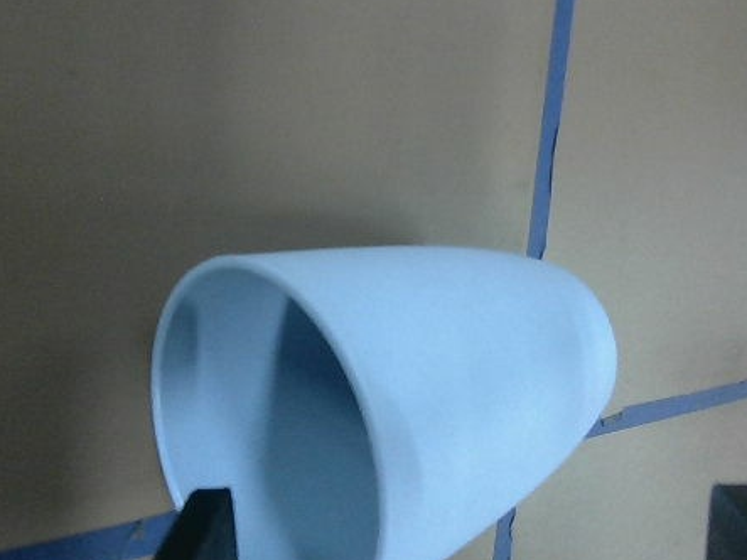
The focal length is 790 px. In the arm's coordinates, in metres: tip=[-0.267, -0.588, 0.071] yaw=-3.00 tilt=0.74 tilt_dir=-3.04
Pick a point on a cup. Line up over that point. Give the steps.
Cup: at (378, 397)
Where the gripper would land: (464, 499)
Gap right in the image ≈ -0.021 m
Gap up in the image ≈ 0.027 m
Image right, in the arm's axes = (cos(yaw), sin(yaw)) = (cos(-3.00), sin(-3.00)) = (-0.990, -0.141)
Image up, in the arm's axes = (-sin(yaw), cos(yaw)) = (0.141, -0.990)
Move = gap right · image right + gap up · image up = -0.021 · (-0.990, -0.141) + 0.027 · (0.141, -0.990) = (0.025, -0.024) m
New position = tip + move = (-0.267, -0.588) + (0.025, -0.024) = (-0.242, -0.612) m
Length of the move = √(0.025² + (-0.024)²) = 0.035 m
Lined up to begin with (within 0.02 m)? 0.035 ≥ 0.02, so no
